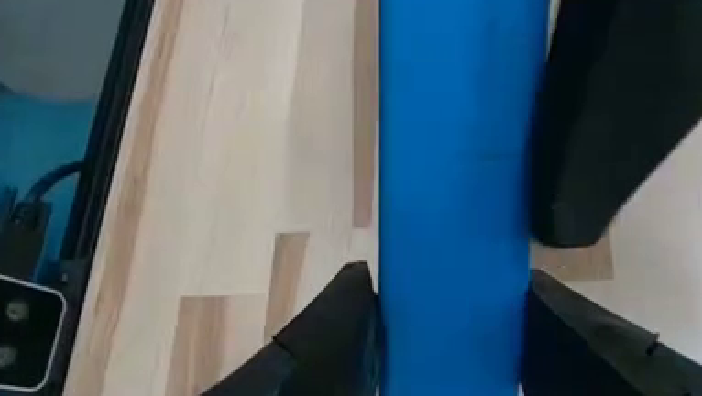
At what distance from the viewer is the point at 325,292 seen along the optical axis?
3.73 inches

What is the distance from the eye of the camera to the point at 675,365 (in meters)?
0.07

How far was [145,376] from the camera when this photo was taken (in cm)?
25.5

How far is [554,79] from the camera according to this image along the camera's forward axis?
0.07 m

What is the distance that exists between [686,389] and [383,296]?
4.9cm

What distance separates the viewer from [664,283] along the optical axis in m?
0.19

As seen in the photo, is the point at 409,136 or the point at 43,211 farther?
the point at 43,211

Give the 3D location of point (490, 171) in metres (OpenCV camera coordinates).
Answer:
(0.022, -0.004, 0.090)

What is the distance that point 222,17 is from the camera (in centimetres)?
32.2

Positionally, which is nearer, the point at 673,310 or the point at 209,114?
the point at 673,310

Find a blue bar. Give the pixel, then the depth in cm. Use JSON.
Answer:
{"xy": [464, 158], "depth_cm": 9.0}

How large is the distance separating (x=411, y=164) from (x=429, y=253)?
1.5 centimetres

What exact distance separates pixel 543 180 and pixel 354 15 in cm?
22.5

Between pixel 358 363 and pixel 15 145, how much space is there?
67.9 cm

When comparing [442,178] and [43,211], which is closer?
[442,178]

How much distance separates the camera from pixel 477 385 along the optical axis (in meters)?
0.10

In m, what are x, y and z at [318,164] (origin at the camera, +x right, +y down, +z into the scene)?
(-0.014, -0.015, 0.262)

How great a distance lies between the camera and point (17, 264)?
0.872ft
